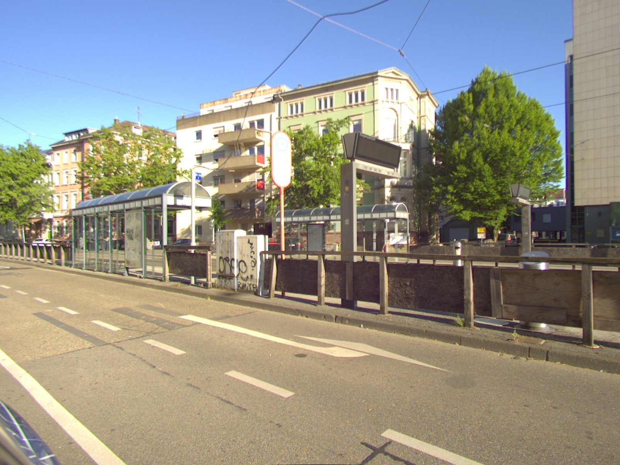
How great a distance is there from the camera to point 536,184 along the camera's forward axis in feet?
96.3

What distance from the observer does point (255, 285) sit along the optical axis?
28.8ft

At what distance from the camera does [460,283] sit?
560 cm

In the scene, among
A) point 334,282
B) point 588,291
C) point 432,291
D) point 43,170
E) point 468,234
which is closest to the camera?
point 588,291

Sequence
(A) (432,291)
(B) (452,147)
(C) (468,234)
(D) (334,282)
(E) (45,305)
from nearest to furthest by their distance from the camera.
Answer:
(A) (432,291) < (D) (334,282) < (E) (45,305) < (B) (452,147) < (C) (468,234)

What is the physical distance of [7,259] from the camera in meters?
26.2

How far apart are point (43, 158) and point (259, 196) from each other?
40.1 metres

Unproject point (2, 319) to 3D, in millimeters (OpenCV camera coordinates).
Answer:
(-5572, 1541, 7199)

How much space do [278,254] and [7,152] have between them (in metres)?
64.9

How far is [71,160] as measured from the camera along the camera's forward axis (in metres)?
59.9

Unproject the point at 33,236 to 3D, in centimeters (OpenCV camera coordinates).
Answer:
(-4541, 71, 6524)

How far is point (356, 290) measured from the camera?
22.6 ft

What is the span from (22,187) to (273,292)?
2439 inches

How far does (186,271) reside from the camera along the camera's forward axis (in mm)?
10750

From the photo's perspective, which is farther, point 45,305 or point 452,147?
point 452,147

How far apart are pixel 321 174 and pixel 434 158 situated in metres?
14.5

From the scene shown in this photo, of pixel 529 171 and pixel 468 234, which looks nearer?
pixel 529 171

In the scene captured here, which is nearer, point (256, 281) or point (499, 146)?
point (256, 281)

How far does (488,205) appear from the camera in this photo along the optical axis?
2888 cm

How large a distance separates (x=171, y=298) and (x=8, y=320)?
3089 mm

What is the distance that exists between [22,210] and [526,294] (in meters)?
68.7

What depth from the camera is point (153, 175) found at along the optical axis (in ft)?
148

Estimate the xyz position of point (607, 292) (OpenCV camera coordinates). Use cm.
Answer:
(347, 68, 440)
